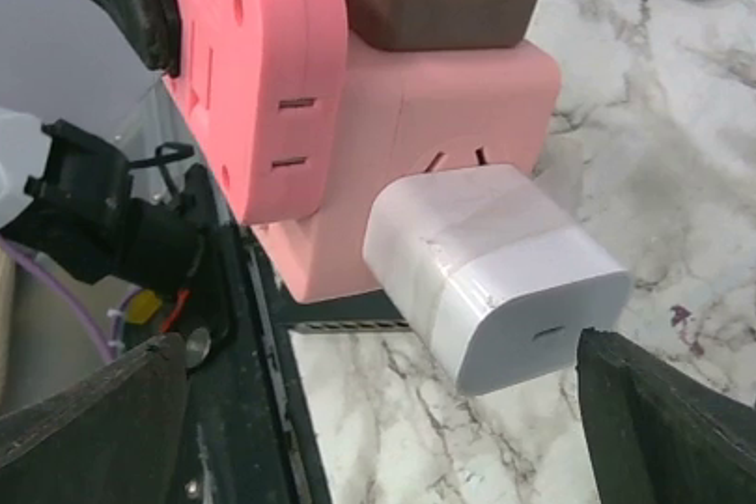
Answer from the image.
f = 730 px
If a scanner read this picture from top to bottom, which of the pink block at (256, 88) or the white adapter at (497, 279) would get scanned last? Return JSON. Answer: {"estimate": "the white adapter"}
To turn away from the white adapter, should the wrist camera pan right or left? Return JSON. Answer: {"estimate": "left"}
Tap the pink block at (256, 88) on its side farthest from the white adapter. Does it scoot right or left as the camera sees it? Return JSON. Answer: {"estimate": "right"}
Measuring distance in pixels from the image's bottom edge, which of the white adapter or the pink block at (256, 88) is closer? Return JSON. Answer: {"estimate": "the white adapter"}
